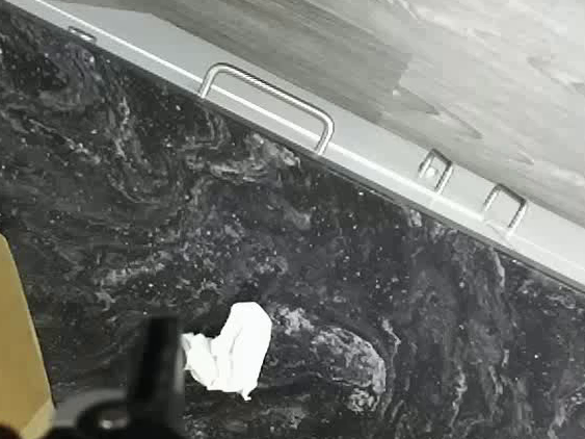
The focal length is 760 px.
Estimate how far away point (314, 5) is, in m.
1.312
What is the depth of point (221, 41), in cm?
133.6
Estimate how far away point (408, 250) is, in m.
0.488
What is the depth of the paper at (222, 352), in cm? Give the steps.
Real size ~ 6.3 cm
Edges: (213, 389), (235, 304)
Size in pixels = sqrt((235 - 213)**2 + (389 - 304)**2) = 88 px
Depth = focal length * real size / size in pixels = 760 * 6.3 / 88 = 54.4 cm
